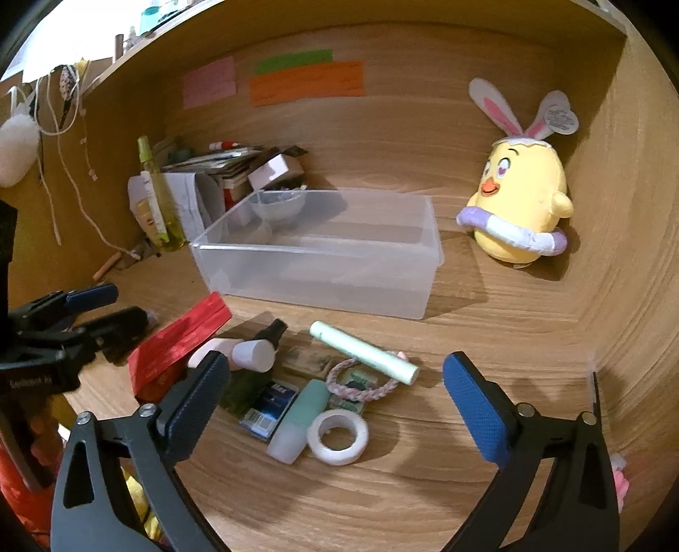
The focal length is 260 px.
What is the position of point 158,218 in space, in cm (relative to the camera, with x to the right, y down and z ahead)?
(-30.8, -11.0, 37.5)

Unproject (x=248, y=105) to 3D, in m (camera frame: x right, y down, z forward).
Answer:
(-0.163, -0.331, 0.393)

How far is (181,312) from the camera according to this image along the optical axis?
11.29 inches

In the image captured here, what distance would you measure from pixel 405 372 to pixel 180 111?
0.64m

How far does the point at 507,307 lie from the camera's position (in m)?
0.25

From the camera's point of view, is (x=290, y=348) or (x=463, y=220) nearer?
(x=290, y=348)

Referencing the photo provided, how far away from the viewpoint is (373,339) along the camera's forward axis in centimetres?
24.2

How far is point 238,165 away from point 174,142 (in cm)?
25.5

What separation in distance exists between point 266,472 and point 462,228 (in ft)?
1.42

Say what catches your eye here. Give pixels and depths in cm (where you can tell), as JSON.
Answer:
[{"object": "pink-and-white bottle", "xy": [238, 355], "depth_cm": 16.3}, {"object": "pale green tube", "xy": [365, 353], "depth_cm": 20.3}, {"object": "braided bracelet", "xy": [361, 382]}, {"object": "mint bottle", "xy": [299, 421], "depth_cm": 16.5}, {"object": "white tape roll", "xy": [338, 437], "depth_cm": 16.8}, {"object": "yellow chick plush", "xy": [522, 212], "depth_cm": 23.9}]

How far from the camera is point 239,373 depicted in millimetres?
179

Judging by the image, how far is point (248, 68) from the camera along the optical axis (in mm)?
343

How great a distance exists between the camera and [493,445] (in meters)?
0.06

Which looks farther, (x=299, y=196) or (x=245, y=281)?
(x=299, y=196)

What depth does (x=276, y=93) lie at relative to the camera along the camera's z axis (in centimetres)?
37.0

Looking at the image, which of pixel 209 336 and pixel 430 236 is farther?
pixel 430 236

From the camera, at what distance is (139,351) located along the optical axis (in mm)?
198

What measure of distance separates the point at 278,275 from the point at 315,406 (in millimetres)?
135
